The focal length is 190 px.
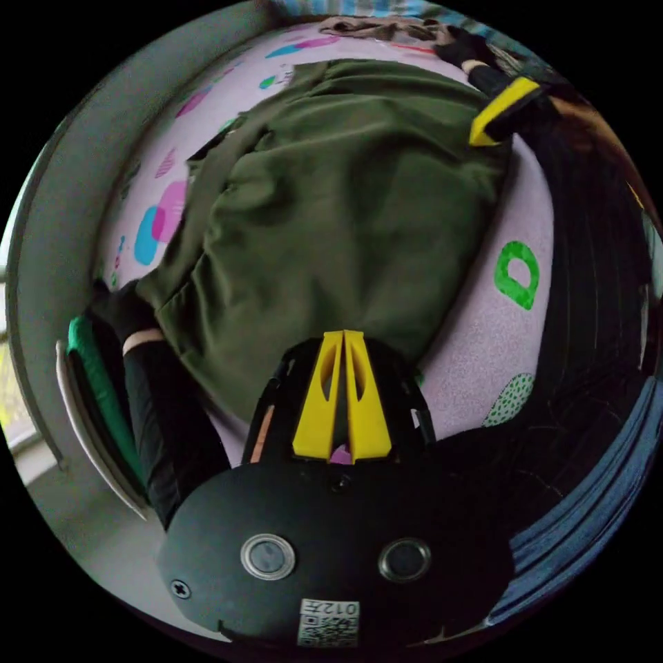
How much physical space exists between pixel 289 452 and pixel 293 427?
1.0 centimetres

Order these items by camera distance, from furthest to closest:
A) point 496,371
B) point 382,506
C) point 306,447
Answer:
point 496,371 > point 306,447 > point 382,506

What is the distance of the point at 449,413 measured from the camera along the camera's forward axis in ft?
0.747

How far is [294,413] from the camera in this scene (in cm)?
7.3

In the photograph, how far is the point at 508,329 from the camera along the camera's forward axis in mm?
196

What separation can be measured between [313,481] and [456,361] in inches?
9.28

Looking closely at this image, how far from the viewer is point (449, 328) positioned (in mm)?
216

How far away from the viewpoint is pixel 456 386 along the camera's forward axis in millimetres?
222

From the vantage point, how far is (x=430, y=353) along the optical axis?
22.5 centimetres

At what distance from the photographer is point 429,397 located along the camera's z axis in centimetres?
23.0

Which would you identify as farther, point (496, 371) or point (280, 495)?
point (496, 371)

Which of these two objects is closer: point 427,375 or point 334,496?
point 334,496

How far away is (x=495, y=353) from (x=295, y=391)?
0.262 metres

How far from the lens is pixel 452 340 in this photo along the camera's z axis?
21.7cm

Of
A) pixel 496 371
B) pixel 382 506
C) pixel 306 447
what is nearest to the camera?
pixel 382 506

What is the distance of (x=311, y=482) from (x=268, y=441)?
24 mm

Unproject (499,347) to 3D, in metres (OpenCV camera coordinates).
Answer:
(0.219, 0.013, 0.203)

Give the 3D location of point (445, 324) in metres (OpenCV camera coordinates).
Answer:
(0.135, -0.016, 0.216)

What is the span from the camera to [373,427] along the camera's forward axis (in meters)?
0.069

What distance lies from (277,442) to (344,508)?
0.033 metres

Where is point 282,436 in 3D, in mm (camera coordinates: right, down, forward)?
(-20, 37, 64)

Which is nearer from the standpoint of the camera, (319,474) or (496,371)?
(319,474)
